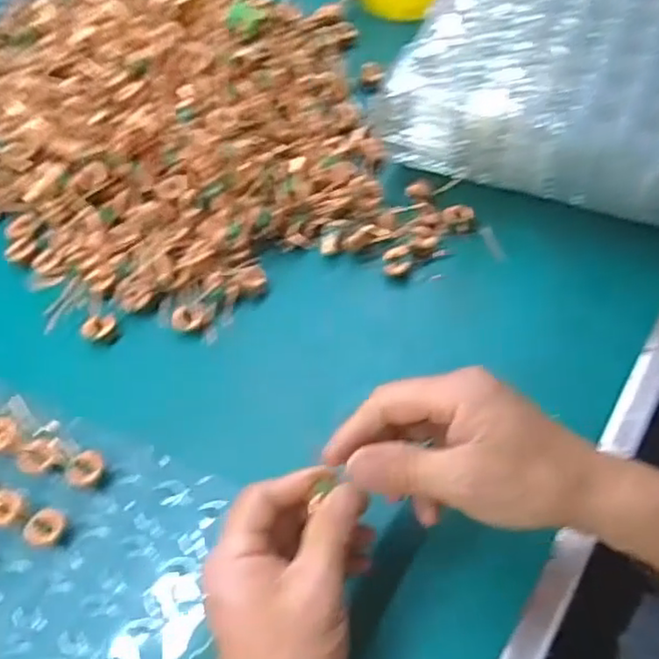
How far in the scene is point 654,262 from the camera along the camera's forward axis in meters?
0.451

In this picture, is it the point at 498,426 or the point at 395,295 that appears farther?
the point at 395,295

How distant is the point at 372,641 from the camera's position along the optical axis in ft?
1.132

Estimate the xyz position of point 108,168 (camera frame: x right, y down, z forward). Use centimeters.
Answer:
(-16.7, -11.8, 51.7)

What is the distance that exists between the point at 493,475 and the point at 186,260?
0.939ft

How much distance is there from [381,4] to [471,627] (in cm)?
56.5

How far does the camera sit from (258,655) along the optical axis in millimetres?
275

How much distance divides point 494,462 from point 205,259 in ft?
0.907

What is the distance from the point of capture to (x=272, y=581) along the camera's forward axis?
11.58 inches

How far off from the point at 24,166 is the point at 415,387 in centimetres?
38.8

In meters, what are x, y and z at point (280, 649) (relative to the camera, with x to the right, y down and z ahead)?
(-0.022, 0.146, 0.277)

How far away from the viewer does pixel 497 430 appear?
0.289 m

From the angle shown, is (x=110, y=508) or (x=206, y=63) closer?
(x=110, y=508)

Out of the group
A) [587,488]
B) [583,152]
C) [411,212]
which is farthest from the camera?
[411,212]

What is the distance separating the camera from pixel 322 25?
652mm

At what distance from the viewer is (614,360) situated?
421 mm

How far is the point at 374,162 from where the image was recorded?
21.35 inches

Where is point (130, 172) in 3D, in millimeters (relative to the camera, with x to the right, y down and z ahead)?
(-151, -117, 520)

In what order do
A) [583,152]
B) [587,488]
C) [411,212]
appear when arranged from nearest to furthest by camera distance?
[587,488] < [583,152] < [411,212]

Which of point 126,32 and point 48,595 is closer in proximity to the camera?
point 48,595

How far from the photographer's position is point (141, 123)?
508mm

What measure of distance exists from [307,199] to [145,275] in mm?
131

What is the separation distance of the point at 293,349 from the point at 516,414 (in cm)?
20.6
